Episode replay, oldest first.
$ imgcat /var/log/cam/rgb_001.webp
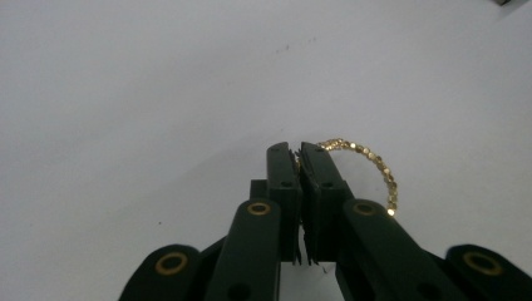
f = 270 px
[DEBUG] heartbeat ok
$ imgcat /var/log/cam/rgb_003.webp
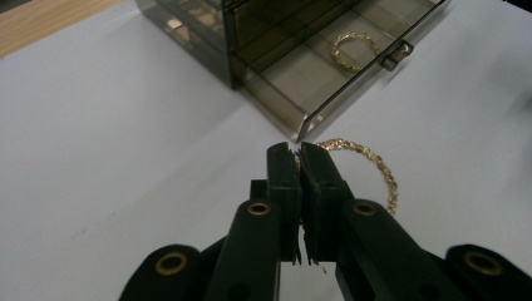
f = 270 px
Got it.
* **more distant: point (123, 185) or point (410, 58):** point (410, 58)
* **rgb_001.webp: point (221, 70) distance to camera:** 152 millimetres
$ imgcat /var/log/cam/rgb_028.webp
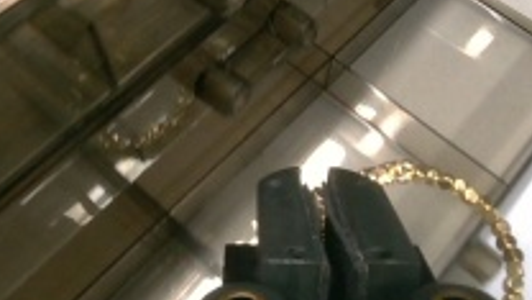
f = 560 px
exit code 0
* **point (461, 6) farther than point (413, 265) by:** 138 millimetres
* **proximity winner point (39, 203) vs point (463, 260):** point (39, 203)
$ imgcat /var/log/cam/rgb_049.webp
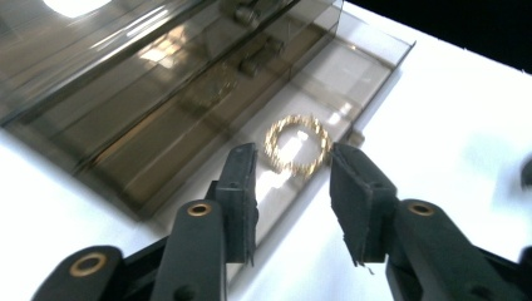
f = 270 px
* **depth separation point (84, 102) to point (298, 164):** 91 millimetres
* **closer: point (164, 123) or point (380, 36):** point (164, 123)
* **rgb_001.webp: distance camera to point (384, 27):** 166 millimetres
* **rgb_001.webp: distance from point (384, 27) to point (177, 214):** 160 millimetres
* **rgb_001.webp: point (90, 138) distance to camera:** 134 millimetres
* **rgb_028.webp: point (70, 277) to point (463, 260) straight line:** 98 millimetres
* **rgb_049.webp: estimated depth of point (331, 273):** 154 millimetres
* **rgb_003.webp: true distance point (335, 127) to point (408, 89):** 77 millimetres
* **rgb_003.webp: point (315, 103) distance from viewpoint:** 214 millimetres
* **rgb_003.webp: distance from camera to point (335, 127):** 206 millimetres
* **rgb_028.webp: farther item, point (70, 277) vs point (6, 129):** point (70, 277)
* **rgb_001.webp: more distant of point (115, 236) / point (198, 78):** point (198, 78)
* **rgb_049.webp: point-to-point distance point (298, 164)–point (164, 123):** 92 millimetres
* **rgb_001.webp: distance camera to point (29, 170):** 127 millimetres
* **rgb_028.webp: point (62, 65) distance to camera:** 93 millimetres
